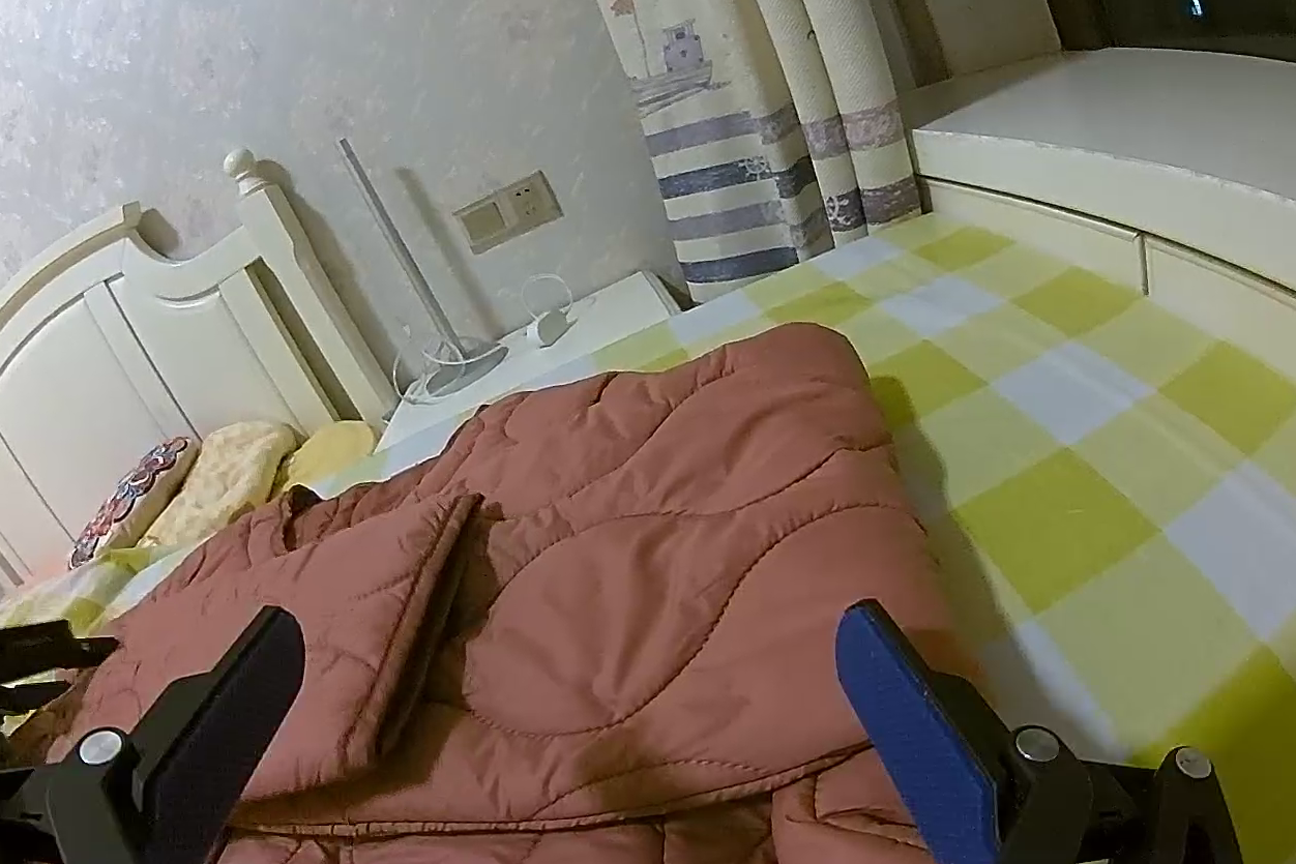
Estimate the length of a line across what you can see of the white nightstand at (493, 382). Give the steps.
Actual span ≈ 52.7 cm
Opposite edges: (383, 437), (670, 295)
Span in pixels = √((670 - 383)² + (437 - 295)²) = 320 px
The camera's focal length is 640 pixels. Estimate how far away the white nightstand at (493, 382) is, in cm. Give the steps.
Distance from the camera = focal length × actual span / span in pixels = 640 × 52.7 / 320 = 105.4 cm
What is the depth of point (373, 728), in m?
0.159
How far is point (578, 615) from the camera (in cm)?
18.7
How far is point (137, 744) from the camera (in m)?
0.064
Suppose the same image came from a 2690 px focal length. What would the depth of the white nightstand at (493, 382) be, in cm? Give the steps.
Distance from the camera = focal length × actual span / span in pixels = 2690 × 52.7 / 320 = 443.0 cm
